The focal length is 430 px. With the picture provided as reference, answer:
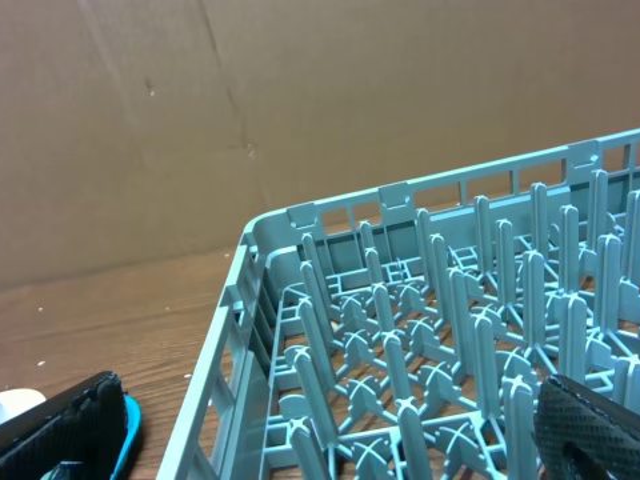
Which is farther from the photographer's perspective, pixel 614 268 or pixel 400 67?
pixel 400 67

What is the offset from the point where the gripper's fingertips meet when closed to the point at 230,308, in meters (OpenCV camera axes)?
(-0.064, 0.013, 0.206)

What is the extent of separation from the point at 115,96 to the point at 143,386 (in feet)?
1.235

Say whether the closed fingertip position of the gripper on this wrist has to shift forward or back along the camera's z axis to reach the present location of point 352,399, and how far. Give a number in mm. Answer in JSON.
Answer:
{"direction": "forward", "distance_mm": 223}

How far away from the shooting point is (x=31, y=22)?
0.533 m

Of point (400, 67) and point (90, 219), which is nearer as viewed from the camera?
point (400, 67)

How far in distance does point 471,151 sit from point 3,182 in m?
0.670

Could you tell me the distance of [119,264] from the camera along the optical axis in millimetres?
691

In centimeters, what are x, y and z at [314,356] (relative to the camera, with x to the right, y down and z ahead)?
(-0.4, 8.8, 32.9)

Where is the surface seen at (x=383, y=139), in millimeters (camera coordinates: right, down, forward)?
(85, -134, 574)

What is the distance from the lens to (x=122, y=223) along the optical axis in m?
0.656

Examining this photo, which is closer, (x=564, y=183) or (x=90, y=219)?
(x=564, y=183)

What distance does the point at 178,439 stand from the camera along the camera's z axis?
194mm

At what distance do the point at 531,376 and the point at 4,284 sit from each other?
795mm

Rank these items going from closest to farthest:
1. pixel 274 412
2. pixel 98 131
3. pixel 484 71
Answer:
pixel 274 412 → pixel 484 71 → pixel 98 131

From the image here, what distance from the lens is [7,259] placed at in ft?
2.296

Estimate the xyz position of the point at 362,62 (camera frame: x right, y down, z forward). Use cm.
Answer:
(5.3, -22.0, 53.2)

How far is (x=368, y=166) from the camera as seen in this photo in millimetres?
592

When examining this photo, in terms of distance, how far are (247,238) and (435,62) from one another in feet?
1.059

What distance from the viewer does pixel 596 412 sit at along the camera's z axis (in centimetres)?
7.4

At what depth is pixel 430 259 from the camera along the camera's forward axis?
433 millimetres

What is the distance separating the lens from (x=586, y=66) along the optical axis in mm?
517

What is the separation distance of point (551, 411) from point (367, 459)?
0.676 feet

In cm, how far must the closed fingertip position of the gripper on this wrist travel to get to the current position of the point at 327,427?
20.9

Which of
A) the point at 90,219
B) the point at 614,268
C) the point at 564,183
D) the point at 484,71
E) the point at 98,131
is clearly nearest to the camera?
the point at 614,268

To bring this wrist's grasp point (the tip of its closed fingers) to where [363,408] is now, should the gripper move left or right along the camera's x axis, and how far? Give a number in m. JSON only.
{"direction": "right", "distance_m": 0.031}

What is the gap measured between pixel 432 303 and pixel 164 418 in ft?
0.864
